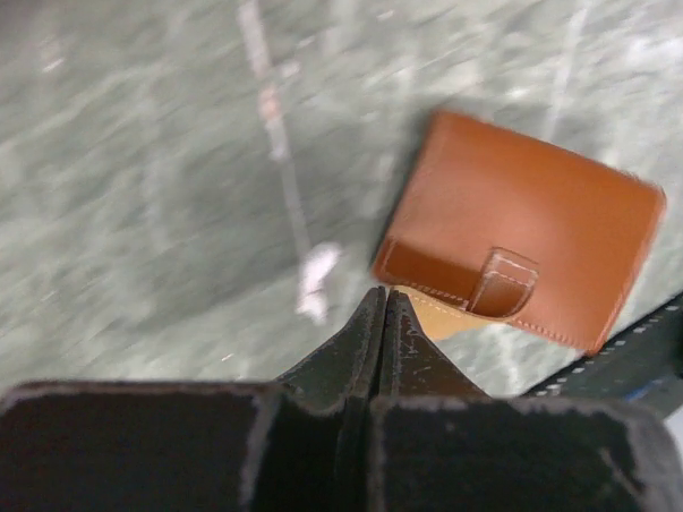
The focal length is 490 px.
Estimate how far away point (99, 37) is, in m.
0.119
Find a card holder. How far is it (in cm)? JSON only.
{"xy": [521, 229], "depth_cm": 18.5}
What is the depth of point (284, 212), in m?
0.162
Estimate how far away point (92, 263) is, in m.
0.135
